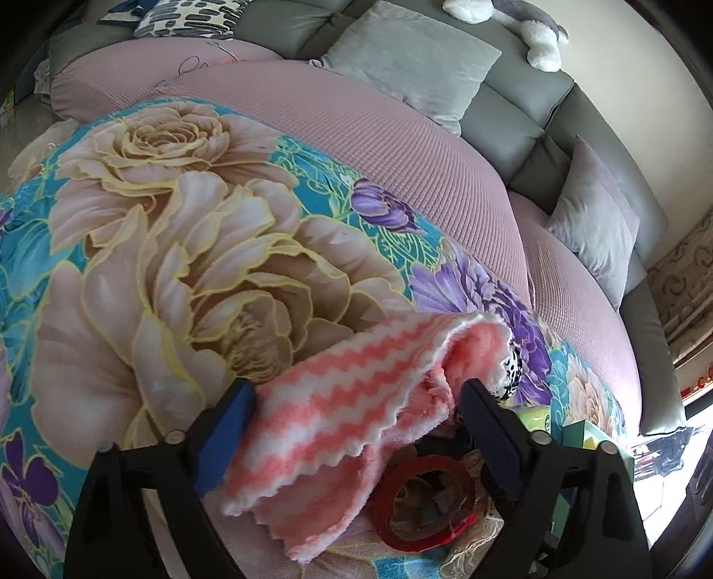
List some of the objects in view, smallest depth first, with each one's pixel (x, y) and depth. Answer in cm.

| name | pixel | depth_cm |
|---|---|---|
| pink striped cloth | [321, 435] | 10.8 |
| red tape roll | [379, 509] | 10.9 |
| pink striped cloth | [433, 170] | 35.1 |

